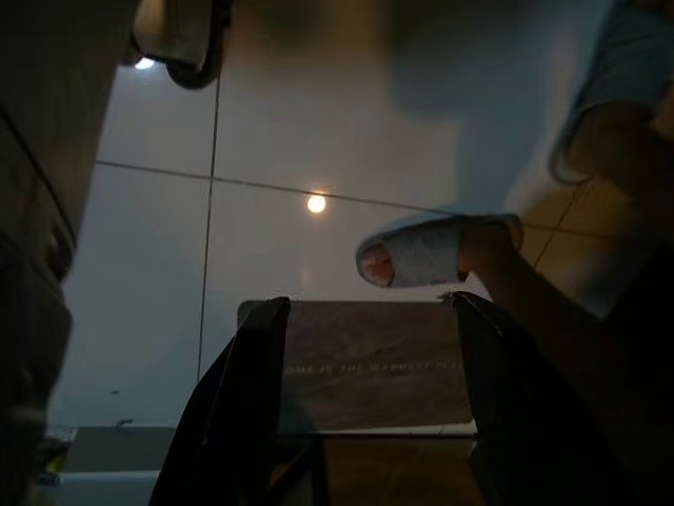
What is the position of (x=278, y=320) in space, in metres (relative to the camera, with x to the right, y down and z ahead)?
(-0.014, 0.017, 0.100)

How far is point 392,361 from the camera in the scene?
81.6 cm

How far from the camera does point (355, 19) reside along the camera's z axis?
487 millimetres

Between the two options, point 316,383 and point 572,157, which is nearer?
point 572,157

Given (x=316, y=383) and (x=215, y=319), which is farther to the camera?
(x=316, y=383)

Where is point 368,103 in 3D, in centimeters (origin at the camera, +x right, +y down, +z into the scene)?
(3.6, -18.0, 53.9)

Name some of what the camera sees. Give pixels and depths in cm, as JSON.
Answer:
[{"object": "mat", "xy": [368, 364], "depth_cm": 81.3}]

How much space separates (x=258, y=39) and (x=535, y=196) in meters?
0.457

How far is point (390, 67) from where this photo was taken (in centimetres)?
51.9

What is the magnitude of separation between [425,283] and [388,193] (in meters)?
0.157

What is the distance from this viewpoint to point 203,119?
0.533m

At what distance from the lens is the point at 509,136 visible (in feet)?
1.937

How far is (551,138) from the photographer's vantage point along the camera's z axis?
60.2cm

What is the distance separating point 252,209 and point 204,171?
0.268ft

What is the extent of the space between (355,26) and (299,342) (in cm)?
51.1

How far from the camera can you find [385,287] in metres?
0.691

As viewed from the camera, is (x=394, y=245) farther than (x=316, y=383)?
No

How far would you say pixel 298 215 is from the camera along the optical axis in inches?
24.30
